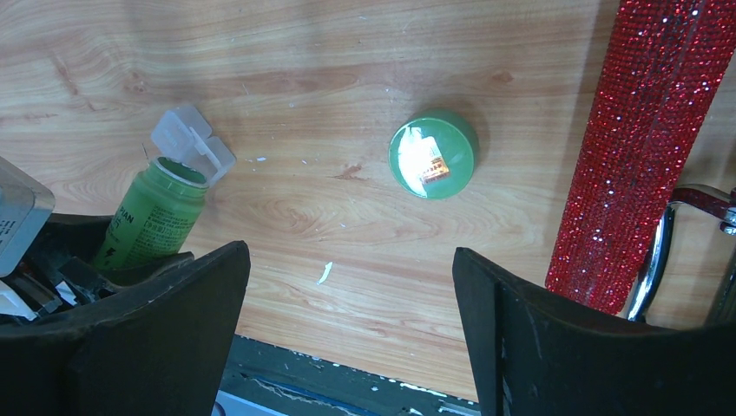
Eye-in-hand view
Estimate the distance from the camera to the spot at (110, 79). Measure in inches.

12.1 in

what's the real distance the spot at (348, 194) to the spot at (634, 33)
Measure in inches.

7.0 in

Does the camera see the spot at (301, 153) from a shorter distance than the spot at (242, 262)? Reply YES or NO.

NO

The spot at (224, 321) from the spot at (303, 328), distance? Measure in inches.

9.8 in

Which has the larger distance to the camera, the spot at (303, 328) or the spot at (224, 321)?

The spot at (303, 328)

